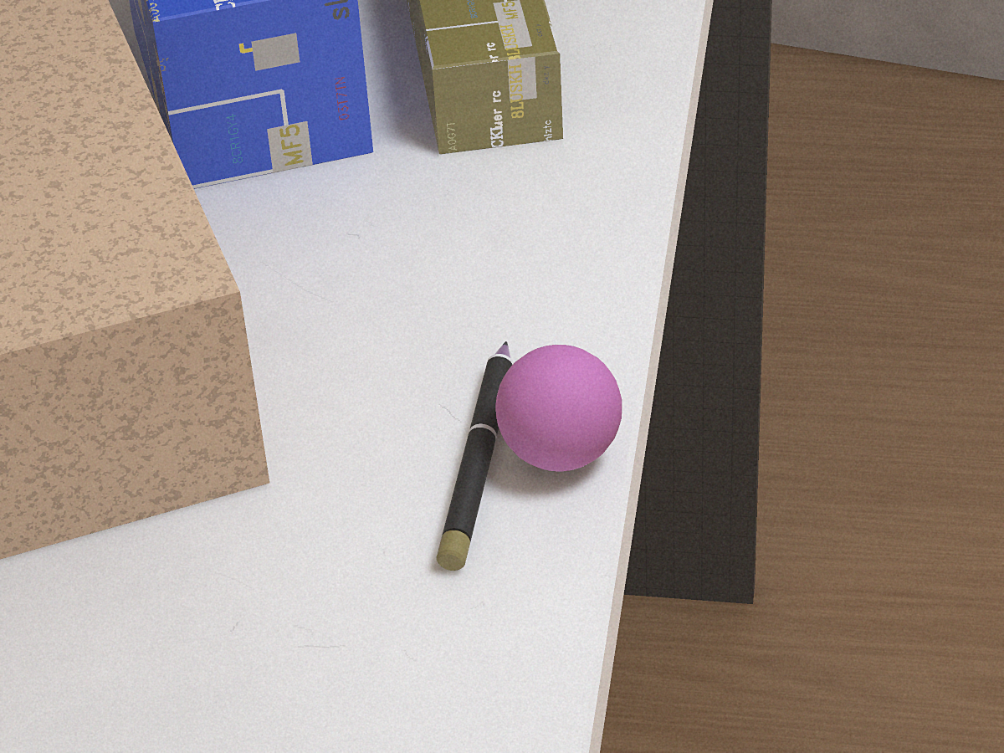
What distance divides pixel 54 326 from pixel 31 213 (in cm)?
5.7

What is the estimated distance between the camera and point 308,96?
34.70 inches

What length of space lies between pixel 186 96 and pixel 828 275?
1.123 m

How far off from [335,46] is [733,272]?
0.640 m

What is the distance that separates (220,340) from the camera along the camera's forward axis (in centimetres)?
73.1

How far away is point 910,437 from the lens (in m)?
1.784

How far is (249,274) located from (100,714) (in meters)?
0.202

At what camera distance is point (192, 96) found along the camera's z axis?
0.868 metres

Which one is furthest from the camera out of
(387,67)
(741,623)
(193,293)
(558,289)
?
(741,623)

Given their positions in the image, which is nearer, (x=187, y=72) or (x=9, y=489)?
(x=9, y=489)

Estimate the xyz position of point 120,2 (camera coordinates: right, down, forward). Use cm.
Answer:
(-15.6, -15.3, 99.2)

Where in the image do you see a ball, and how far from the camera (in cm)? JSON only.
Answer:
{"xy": [559, 407], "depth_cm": 74.6}

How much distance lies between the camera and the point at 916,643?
1.633 m

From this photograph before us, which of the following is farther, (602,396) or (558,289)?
(558,289)

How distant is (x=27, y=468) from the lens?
73.6cm

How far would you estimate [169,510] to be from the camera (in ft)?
2.516

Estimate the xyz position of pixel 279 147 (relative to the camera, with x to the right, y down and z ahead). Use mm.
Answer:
(-82, -84, 892)

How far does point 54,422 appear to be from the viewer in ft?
2.390
